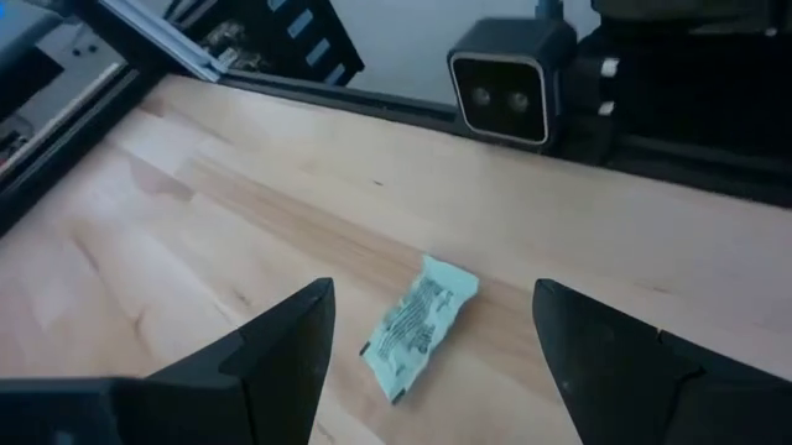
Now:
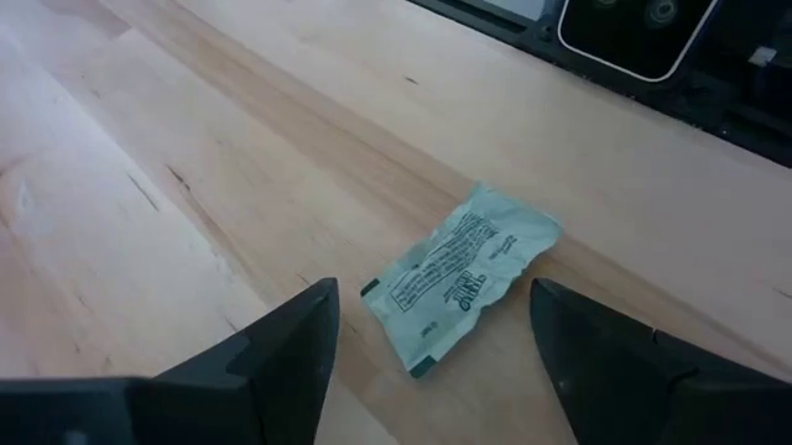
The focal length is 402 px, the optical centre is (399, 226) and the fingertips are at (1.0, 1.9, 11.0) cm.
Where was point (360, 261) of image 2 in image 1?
[358, 330]
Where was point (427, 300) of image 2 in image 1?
[397, 350]
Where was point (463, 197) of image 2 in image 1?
[420, 268]
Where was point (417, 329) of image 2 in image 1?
[393, 371]
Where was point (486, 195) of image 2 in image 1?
[433, 264]
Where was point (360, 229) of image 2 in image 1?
[356, 307]
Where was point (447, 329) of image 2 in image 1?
[411, 368]
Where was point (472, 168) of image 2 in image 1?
[425, 243]
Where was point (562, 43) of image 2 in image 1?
[473, 130]
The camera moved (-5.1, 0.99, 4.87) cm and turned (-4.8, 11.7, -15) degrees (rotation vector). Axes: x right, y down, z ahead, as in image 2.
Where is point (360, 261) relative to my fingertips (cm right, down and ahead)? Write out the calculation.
Match in image 1: (358, 330)
Lens distortion: small
Corrected for the turn = (358, 330) rotated by (4.8, -11.7, 15) degrees = (252, 274)
Disparity in x = 252 − 360 = -108 px
Pixels from centre = 252 − 399 = -147 px
Depth = (focal length × move right − pixels from centre × move ahead) / disparity = (402 × (-5.1) − (-147) × 4.87) / (-108) = (-2050.2 − (-715.89)) / (-108) = -1334.31 / (-108) = 12.4 cm
Right of the camera = (x − centre x) × depth / focal length = (360 − 399) × 12.4 / 402 = -1.2 cm
Down from the camera = (y − centre y) × depth / focal length = (261 − 226) × 12.4 / 402 = 1.1 cm
From the fingertips = (right, down, depth) − fingertips = (-1.2, 1.1, 12.4) − (1.0, 1.9, 11.0) = (-2.2, -0.8, 1.4) cm
If I closed now, would that point be between the fingertips? no
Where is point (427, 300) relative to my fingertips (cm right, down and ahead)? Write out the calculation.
Match in image 1: (397, 350)
Lens distortion: small
Corrected for the turn = (397, 350) rotated by (4.8, -11.7, 15) degrees = (287, 302)
Disparity in x = 287 − 427 = -140 px
Pixels from centre = 287 − 399 = -112 px
Depth = (focal length × move right − pixels from centre × move ahead) / disparity = (402 × (-5.1) − (-112) × 4.87) / (-140) = (-2050.2 − (-545.44)) / (-140) = -1504.76 / (-140) = 10.7 cm
Right of the camera = (x − centre x) × depth / focal length = (427 − 399) × 10.7 / 402 = 0.7 cm
Down from the camera = (y − centre y) × depth / focal length = (300 − 226) × 10.7 / 402 = 2.0 cm
From the fingertips = (right, down, depth) − fingertips = (0.7, 2.0, 10.7) − (1.0, 1.9, 11.0) = (-0.3, 0.1, -0.3) cm
If I closed now, would that point be between the fingertips? yes
